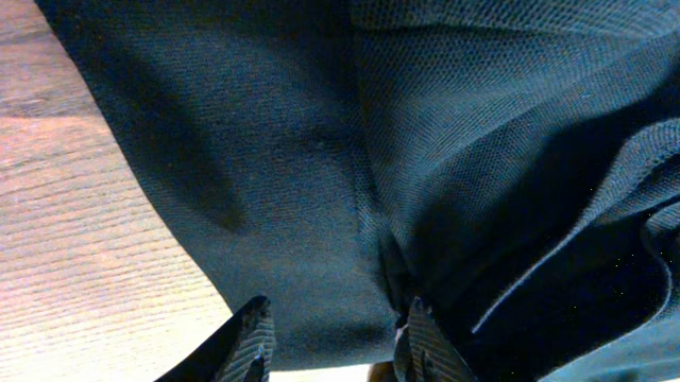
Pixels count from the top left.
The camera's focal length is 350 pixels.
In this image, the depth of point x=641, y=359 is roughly 0.256 meters.
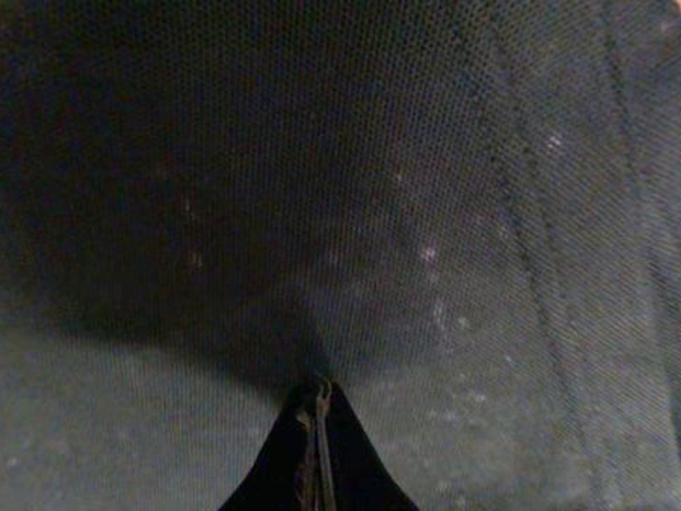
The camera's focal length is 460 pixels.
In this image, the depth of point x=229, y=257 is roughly 0.086 meters.
